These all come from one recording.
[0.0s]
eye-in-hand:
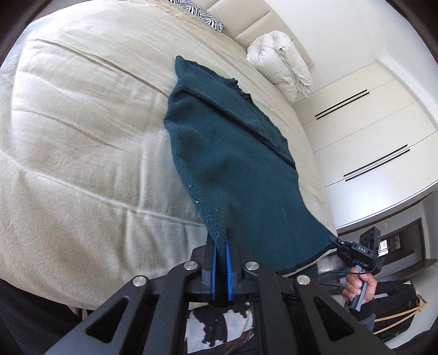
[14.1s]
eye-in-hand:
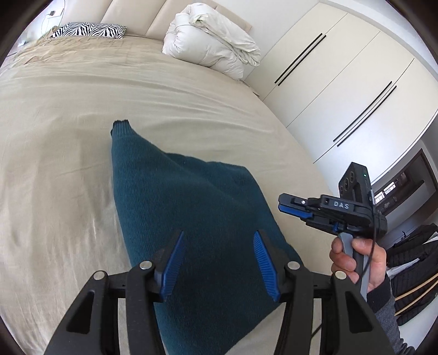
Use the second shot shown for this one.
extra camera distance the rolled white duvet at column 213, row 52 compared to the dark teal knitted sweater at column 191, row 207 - 62 centimetres
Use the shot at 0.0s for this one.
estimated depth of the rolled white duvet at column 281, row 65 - 107 centimetres
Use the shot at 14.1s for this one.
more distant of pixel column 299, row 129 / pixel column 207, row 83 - Pixel column 299, row 129
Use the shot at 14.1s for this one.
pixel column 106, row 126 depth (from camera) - 24 centimetres
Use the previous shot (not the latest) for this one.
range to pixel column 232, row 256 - 9 centimetres
